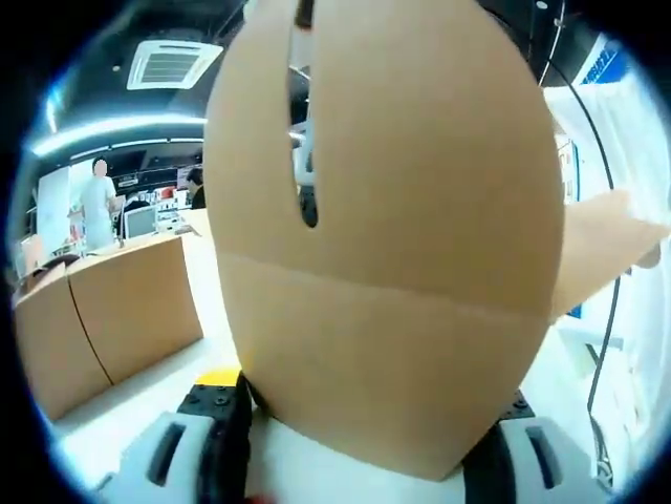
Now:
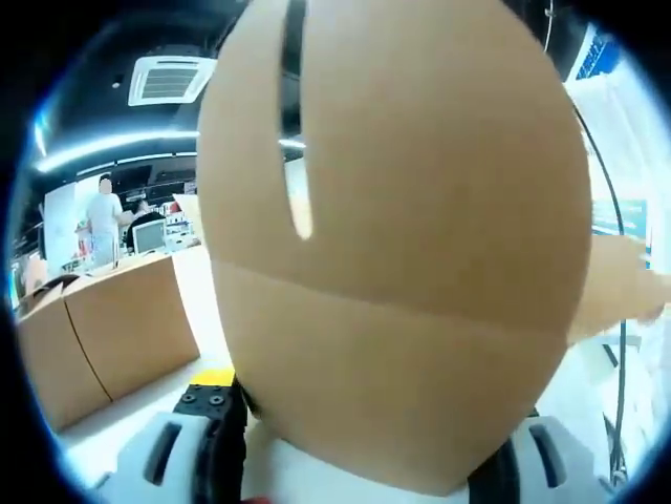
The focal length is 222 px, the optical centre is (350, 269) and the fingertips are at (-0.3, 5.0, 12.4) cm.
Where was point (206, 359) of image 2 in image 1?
[209, 338]
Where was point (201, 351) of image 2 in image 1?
[205, 332]
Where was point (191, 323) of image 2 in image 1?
[195, 303]
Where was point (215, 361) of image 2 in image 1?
[218, 339]
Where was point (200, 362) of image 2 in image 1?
[204, 343]
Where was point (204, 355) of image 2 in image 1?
[208, 335]
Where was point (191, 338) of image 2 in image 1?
[195, 318]
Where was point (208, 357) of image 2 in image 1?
[211, 336]
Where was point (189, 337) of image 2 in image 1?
[193, 317]
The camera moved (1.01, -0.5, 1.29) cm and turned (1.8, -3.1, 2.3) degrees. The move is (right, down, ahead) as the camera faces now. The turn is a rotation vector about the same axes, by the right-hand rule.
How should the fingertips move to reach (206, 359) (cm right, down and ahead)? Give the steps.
In image 1: (209, 338)
Lens distortion: too large to triangulate
Estimated depth ≈ 13.5 cm
Right of the camera ≈ -11.3 cm
Down from the camera ≈ 7.0 cm
From the fingertips = (right, down, depth) - fingertips = (-11.3, 7.0, 13.5) - (-0.3, 5.0, 12.4) = (-11.0, 2.0, 1.1) cm
Between the fingers? no
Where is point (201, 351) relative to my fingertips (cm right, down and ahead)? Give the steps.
In image 1: (205, 332)
Lens distortion: too large to triangulate
Estimated depth ≈ 14.4 cm
Right of the camera ≈ -12.3 cm
Down from the camera ≈ 6.8 cm
From the fingertips = (right, down, depth) - fingertips = (-12.3, 6.8, 14.4) - (-0.3, 5.0, 12.4) = (-12.0, 1.8, 2.0) cm
Between the fingers? no
